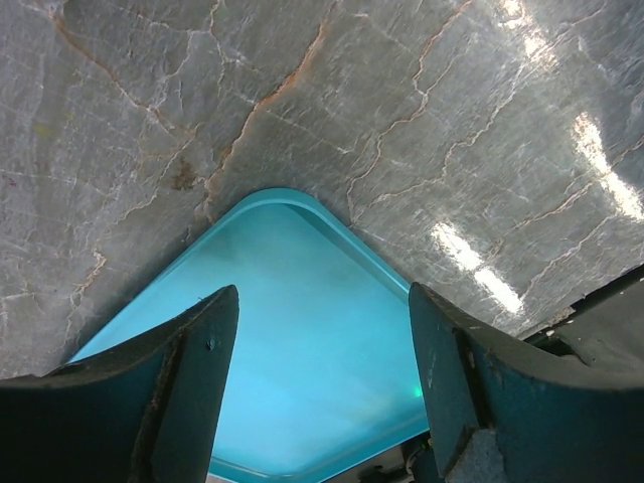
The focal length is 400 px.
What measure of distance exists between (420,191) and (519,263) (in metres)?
0.068

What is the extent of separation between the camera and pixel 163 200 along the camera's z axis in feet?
0.493

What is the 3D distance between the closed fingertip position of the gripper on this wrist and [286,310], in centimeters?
4.5

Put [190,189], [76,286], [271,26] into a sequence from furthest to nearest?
[76,286], [190,189], [271,26]

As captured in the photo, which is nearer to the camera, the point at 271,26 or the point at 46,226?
the point at 271,26

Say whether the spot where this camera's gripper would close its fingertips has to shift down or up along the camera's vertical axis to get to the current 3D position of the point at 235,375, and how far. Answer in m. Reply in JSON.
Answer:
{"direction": "down", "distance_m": 0.054}

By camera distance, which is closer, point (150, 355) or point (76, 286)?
point (150, 355)

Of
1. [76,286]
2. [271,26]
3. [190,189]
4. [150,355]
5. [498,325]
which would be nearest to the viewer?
[150,355]

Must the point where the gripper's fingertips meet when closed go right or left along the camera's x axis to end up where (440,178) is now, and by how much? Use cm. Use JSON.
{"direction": "right", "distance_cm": 4.6}

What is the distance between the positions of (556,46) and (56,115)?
16.7 centimetres

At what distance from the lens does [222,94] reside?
0.129 m

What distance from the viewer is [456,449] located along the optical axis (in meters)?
0.095

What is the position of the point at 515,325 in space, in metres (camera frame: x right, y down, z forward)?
(0.102, 0.045, 0.212)

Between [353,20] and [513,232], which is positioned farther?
[513,232]

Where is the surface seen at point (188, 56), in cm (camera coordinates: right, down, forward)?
(-4.3, -5.8, 12.2)

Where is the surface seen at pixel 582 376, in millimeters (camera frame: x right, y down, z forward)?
(40, 21, 62)

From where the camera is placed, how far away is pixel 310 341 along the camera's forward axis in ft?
0.669

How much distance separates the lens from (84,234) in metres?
0.156

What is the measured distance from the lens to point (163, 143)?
137mm

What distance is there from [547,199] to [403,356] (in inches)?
4.33

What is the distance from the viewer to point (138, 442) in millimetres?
70

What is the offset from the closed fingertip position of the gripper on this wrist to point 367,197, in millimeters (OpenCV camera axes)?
(18, -37, 8)

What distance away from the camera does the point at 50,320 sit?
7.14 inches

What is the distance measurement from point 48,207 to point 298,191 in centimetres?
9.5

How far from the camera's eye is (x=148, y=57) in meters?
0.121

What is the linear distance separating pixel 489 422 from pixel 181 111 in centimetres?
12.5

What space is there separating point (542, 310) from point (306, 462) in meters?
0.192
